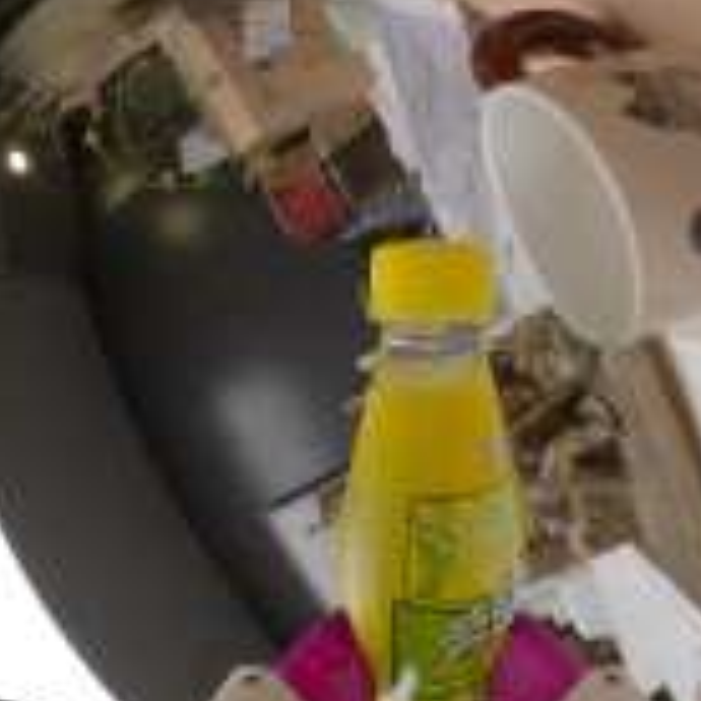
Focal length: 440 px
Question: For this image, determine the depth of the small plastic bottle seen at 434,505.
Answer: 9 centimeters.

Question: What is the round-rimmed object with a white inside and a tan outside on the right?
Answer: It is a cup lying on its side.

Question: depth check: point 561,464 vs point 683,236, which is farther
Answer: Point 561,464.

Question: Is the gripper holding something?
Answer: Yes, it is.

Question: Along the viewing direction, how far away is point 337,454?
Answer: 242 centimeters.

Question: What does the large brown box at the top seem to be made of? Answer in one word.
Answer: Cardboard

